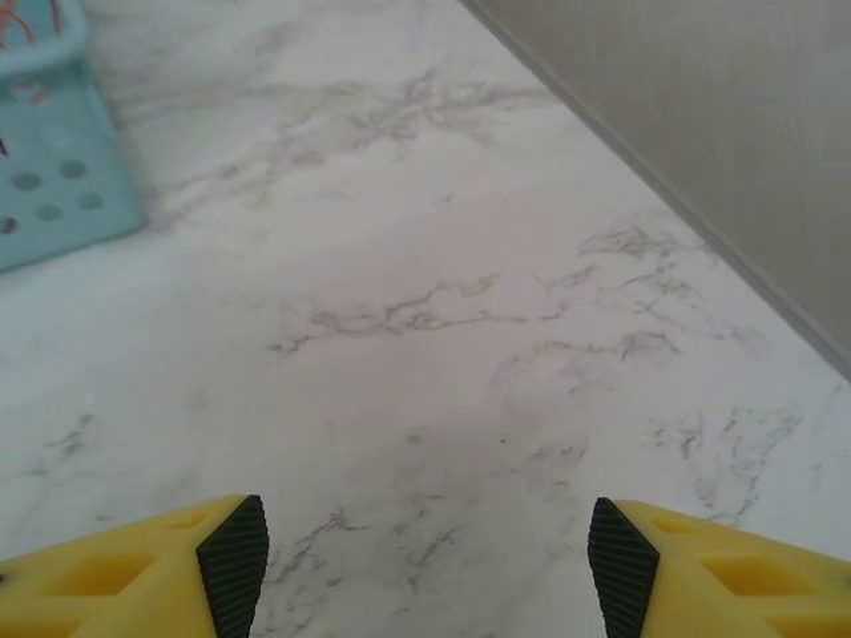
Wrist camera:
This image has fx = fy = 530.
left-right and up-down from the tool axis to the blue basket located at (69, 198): Left 13.4 centimeters and up 3.0 centimeters
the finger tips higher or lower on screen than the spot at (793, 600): Higher
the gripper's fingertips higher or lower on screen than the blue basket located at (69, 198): Lower
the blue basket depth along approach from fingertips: 12.4 centimeters
